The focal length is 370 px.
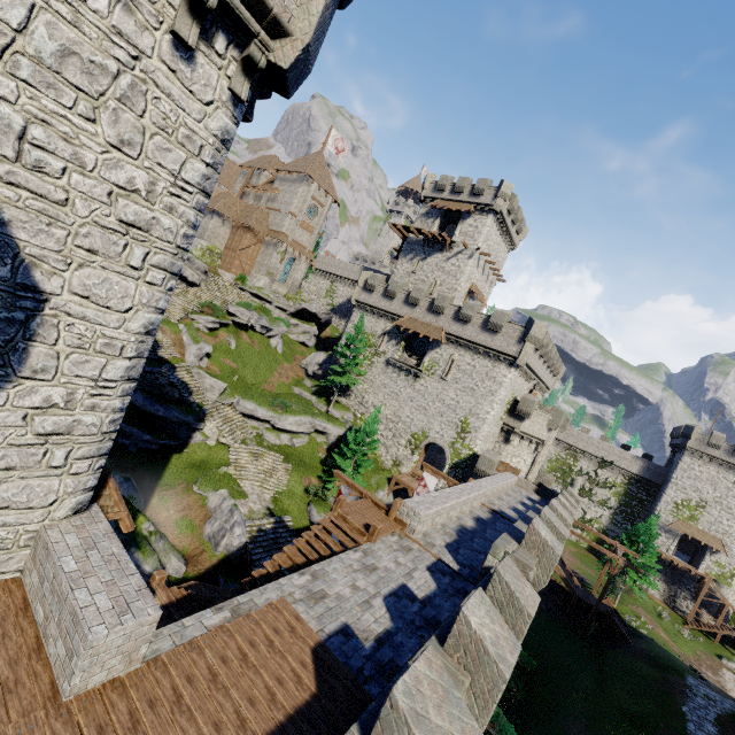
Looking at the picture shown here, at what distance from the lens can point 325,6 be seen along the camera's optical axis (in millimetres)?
6234

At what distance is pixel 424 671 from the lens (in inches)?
219

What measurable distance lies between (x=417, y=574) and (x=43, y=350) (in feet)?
37.5

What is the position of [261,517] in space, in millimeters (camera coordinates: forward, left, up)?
(24844, 7181, -10132)

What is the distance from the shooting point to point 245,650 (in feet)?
22.4

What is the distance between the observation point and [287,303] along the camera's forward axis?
163 ft

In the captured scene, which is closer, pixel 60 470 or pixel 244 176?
pixel 60 470

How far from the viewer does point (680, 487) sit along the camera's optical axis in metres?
49.6

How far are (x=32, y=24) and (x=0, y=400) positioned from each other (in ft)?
15.8

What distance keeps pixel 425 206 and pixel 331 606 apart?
47.1m

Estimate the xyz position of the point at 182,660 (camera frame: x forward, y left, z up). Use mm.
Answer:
(6184, 3121, -4937)

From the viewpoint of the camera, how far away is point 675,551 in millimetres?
52938

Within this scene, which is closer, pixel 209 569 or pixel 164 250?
pixel 164 250

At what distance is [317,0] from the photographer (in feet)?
20.1

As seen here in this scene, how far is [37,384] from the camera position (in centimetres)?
560

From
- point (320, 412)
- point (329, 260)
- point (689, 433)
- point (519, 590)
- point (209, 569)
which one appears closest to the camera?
point (519, 590)

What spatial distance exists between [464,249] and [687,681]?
42222 millimetres

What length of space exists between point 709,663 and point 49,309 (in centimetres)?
6017

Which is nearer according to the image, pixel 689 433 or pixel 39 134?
pixel 39 134

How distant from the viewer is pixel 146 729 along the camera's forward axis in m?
5.14

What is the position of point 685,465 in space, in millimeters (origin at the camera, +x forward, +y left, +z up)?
(49719, -42960, -13284)

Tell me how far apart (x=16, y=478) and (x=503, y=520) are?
21.5 metres

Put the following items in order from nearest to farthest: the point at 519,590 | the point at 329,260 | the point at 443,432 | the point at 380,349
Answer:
the point at 519,590 → the point at 443,432 → the point at 380,349 → the point at 329,260
